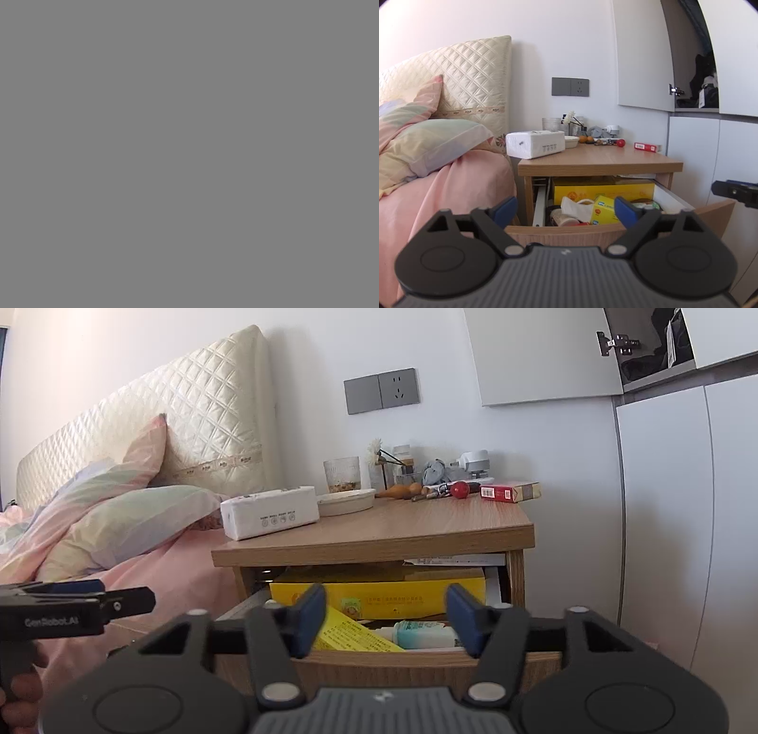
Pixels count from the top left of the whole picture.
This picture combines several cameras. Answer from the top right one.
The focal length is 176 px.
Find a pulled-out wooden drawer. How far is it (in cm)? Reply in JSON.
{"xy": [569, 233], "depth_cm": 17.4}
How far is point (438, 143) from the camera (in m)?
0.307
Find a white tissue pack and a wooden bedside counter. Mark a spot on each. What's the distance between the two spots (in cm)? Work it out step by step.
White tissue pack: pixel (535, 144), depth ~ 38.0 cm
Wooden bedside counter: pixel (599, 164), depth ~ 35.6 cm
Gap in the image plane ~ 14.2 cm
Depth gap = 38.0 - 35.6 = 2.4 cm
Straight-line distance = sqrt(gap in the image plane**2 + depth gap**2) = sqrt(14.2**2 + 2.4**2) = 14.4 cm
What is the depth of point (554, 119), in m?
0.654
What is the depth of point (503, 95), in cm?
61.6
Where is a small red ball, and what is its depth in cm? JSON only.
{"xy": [620, 143], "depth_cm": 58.9}
